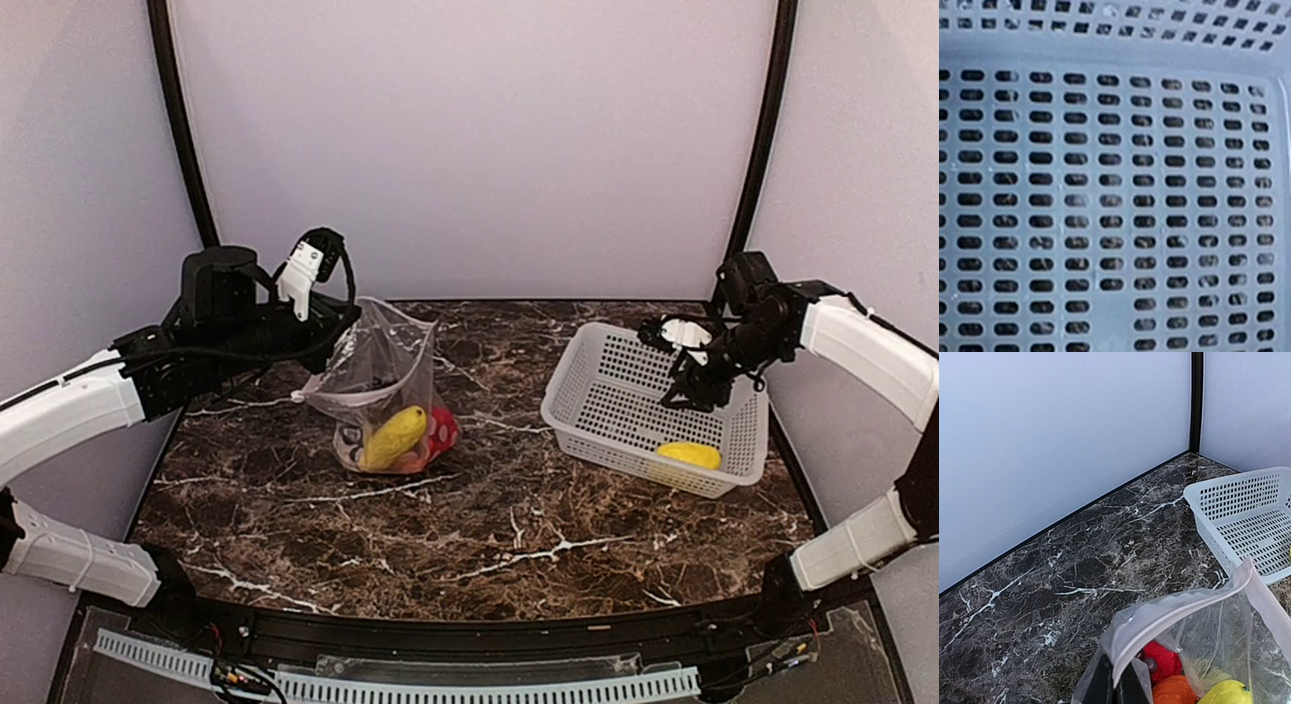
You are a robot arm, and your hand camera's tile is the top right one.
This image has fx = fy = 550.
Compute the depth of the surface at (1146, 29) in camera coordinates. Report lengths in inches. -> 9.3 inches
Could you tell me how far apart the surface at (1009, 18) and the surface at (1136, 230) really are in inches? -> 4.3 inches
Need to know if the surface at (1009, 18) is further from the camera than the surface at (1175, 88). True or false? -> false
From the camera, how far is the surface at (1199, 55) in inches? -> 10.1 inches
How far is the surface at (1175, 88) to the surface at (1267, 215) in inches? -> 3.1 inches
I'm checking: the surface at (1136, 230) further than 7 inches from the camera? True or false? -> true
